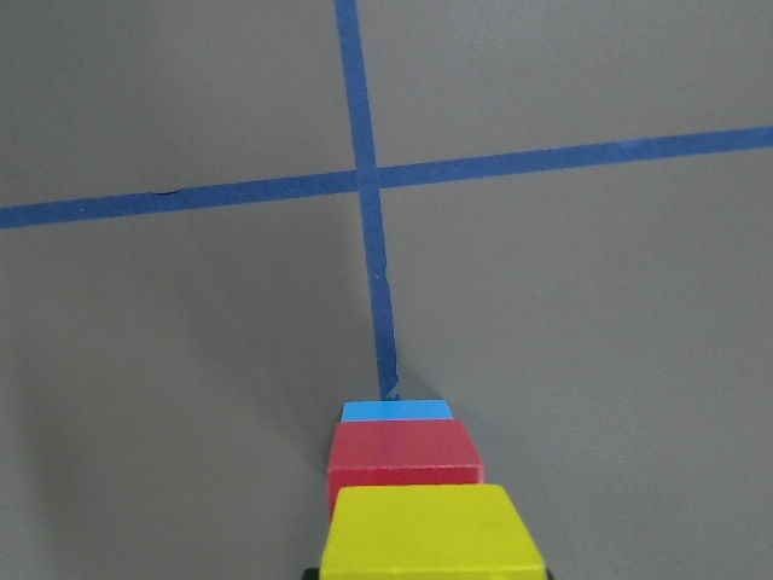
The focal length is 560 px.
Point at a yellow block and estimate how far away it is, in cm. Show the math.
Location: (412, 532)
Edges: (330, 532), (528, 532)
Size in pixels = 528 - 330 = 198 px
True size: about 5.1 cm
Depth = focal length * true size / size in pixels = 560 * 5.1 / 198 = 14.4 cm
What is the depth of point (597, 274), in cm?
27.4
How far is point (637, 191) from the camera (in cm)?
27.1
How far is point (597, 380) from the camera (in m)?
0.28
